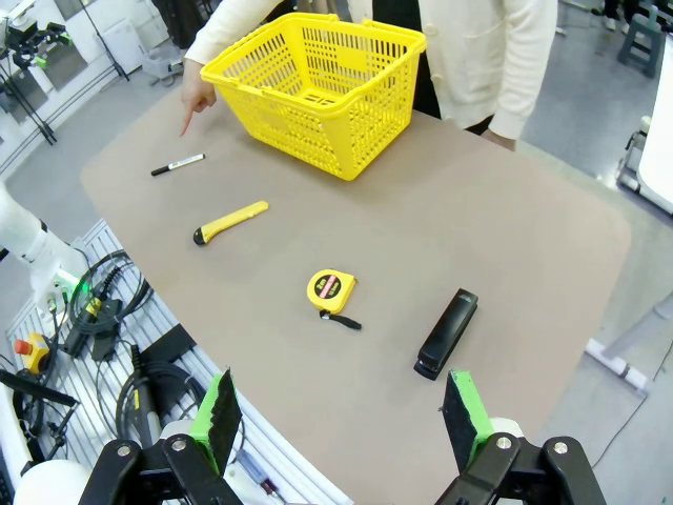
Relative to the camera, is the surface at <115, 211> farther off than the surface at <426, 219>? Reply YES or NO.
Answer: YES
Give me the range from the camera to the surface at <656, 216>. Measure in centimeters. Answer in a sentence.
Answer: In this image, the depth of the surface at <656, 216> is roughly 144.3 centimeters.
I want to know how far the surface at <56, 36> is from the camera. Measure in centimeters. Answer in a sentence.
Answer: The camera is separated from the surface at <56, 36> by 61.9 centimeters.
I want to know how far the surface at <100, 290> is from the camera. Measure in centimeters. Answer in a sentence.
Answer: From the viewpoint of this photo, the surface at <100, 290> is 81.6 centimeters away.
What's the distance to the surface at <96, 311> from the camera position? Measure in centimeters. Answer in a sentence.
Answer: The surface at <96, 311> has a depth from the camera of 78.0 centimeters.
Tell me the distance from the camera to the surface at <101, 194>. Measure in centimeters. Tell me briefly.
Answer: The surface at <101, 194> sits 80.7 centimeters from the camera.
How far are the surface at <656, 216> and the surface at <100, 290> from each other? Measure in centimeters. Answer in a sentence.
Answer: A straight line from the surface at <656, 216> to the surface at <100, 290> would be 231.6 centimeters long.
